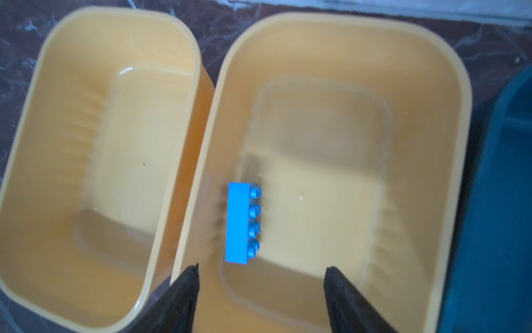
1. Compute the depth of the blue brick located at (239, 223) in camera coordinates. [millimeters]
Looks like 159 millimeters.
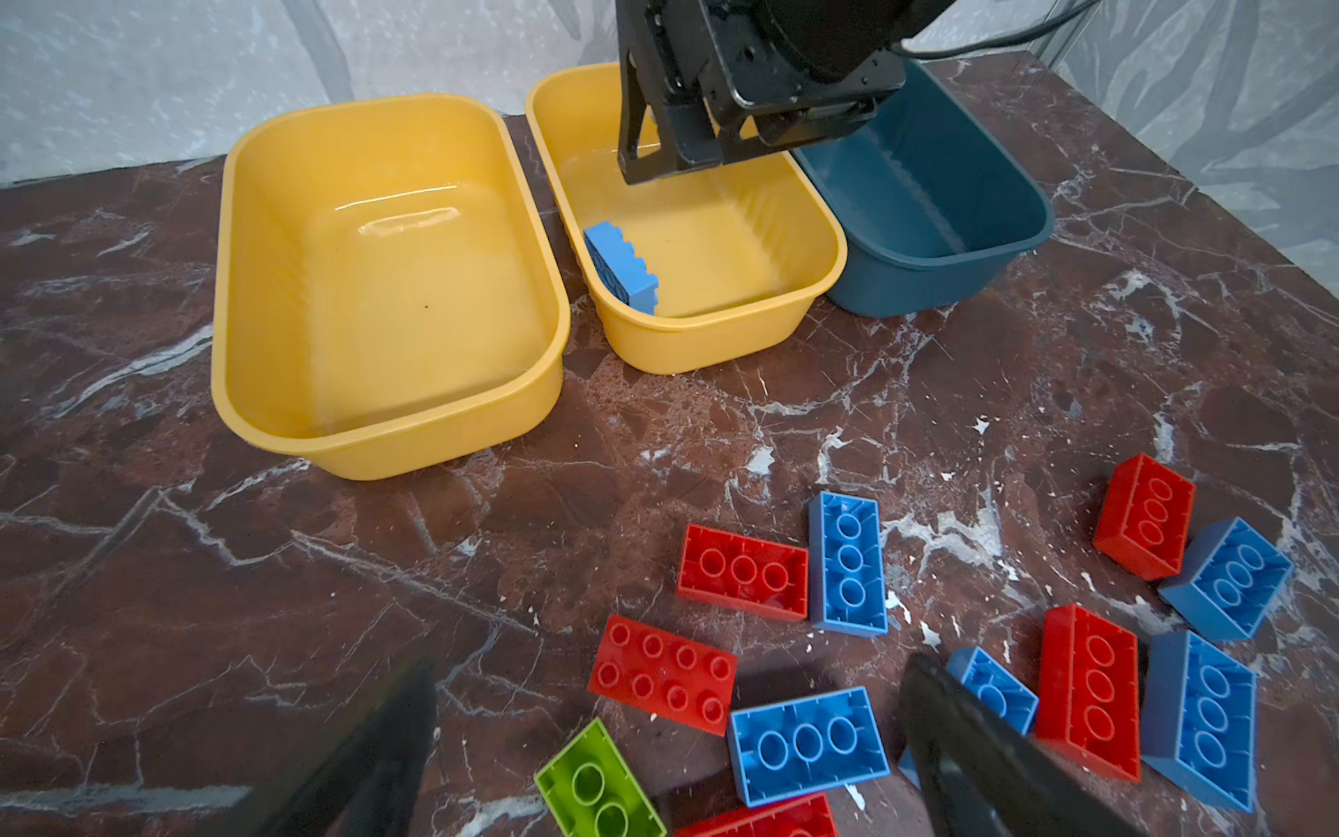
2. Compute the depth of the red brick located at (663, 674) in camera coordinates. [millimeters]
Looks like 216 millimeters.
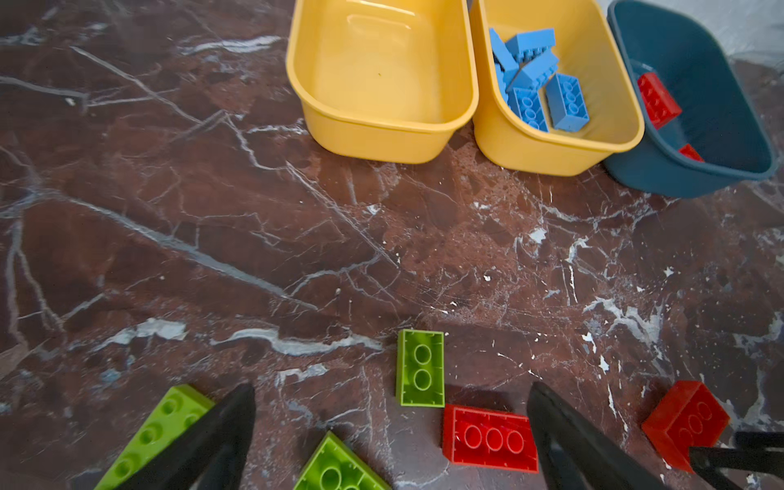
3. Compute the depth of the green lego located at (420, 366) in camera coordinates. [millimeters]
Looks like 207 millimeters.
